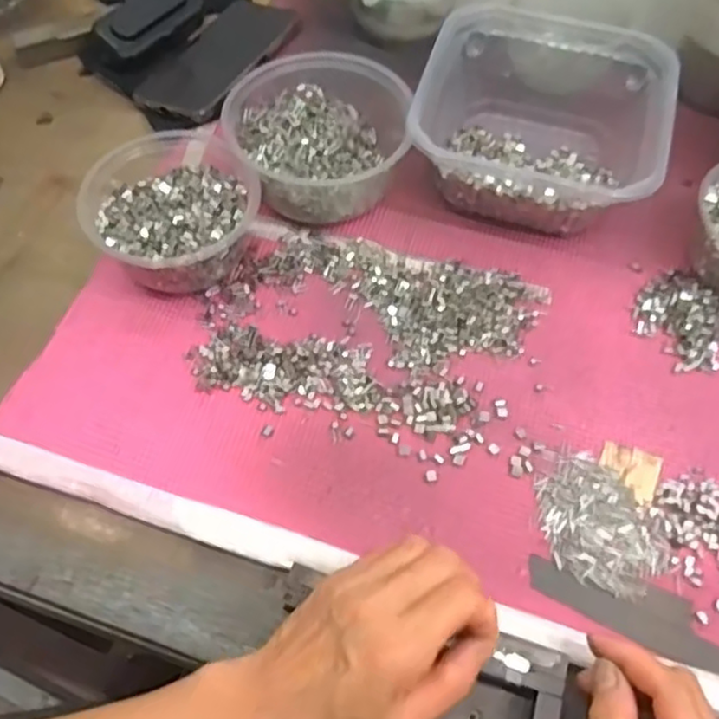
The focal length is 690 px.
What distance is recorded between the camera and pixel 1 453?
1.365 feet

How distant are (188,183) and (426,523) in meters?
0.28

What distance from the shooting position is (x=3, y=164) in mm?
561

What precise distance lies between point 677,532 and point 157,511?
0.30 meters

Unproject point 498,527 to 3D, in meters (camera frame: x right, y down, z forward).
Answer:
(0.081, 0.098, 0.403)

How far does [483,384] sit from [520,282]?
87 millimetres

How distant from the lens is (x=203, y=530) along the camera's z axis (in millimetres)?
404

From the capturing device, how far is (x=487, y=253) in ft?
1.66

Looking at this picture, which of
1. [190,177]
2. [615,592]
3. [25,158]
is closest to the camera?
[615,592]

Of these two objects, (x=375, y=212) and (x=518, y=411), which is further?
(x=375, y=212)

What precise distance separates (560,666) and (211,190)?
35.8 centimetres

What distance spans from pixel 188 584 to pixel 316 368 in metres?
0.15

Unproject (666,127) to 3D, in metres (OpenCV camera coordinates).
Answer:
(0.207, -0.156, 0.465)

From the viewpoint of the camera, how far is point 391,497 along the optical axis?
0.41 m

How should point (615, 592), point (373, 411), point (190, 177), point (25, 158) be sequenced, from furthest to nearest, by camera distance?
point (25, 158)
point (190, 177)
point (373, 411)
point (615, 592)

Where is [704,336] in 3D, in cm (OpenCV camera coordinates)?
(23.2, -1.5, 46.4)

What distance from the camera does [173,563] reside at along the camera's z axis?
0.40 m

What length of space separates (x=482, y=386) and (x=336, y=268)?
0.441ft

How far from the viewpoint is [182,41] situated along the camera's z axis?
637 millimetres

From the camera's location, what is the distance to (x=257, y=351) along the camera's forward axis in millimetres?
457

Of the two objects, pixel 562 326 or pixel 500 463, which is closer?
pixel 500 463

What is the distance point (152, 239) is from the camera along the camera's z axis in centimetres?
44.1

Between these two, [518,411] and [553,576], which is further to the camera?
[518,411]
